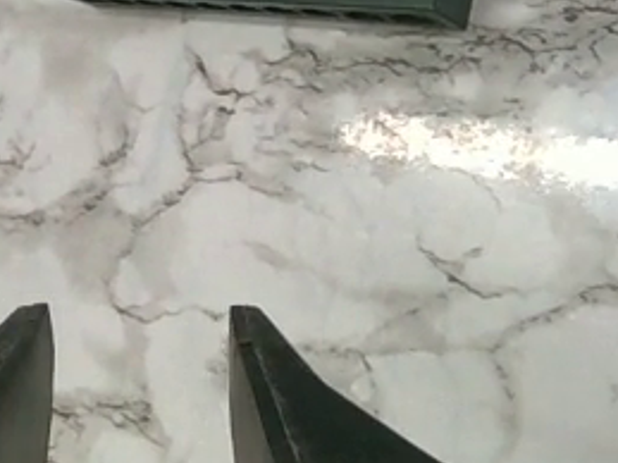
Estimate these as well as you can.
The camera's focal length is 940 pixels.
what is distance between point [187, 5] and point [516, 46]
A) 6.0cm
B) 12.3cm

B

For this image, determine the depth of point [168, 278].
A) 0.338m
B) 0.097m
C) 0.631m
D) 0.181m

A

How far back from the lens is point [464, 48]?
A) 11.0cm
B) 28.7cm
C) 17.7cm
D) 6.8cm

B

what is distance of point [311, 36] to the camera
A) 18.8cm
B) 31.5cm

B

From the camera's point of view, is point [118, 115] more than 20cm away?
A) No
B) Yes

B

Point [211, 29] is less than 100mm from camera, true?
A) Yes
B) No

B

